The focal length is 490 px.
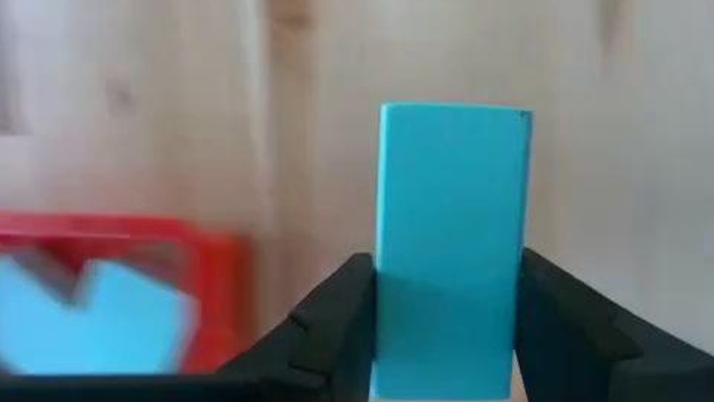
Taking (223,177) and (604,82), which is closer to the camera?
(604,82)

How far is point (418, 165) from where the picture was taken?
0.09m

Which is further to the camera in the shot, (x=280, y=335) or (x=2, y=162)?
(x=2, y=162)

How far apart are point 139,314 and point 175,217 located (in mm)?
40

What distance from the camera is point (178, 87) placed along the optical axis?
6.41 inches

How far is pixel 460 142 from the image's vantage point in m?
0.09

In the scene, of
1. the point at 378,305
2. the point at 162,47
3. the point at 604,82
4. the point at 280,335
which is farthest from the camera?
the point at 162,47

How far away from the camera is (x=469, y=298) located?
0.09 m

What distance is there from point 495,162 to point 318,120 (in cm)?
8.1

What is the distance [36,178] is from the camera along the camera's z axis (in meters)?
0.18

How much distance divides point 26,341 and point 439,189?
143mm

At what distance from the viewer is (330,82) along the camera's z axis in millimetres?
154

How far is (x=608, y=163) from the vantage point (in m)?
0.14

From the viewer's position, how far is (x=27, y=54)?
17.1 cm

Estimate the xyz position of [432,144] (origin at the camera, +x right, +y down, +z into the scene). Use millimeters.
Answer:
(14, -10, 86)

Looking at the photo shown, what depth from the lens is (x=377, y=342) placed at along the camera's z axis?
0.305 ft

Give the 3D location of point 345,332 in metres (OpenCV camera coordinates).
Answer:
(-0.001, 0.019, 0.071)

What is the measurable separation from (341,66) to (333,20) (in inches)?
0.57

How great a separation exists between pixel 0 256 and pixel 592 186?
7.30 inches

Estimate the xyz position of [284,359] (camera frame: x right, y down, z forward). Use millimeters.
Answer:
(-9, 20, 62)

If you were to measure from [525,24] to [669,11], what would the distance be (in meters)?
0.04

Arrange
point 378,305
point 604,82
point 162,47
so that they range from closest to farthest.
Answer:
point 378,305 → point 604,82 → point 162,47

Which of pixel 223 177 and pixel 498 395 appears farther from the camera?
pixel 223 177
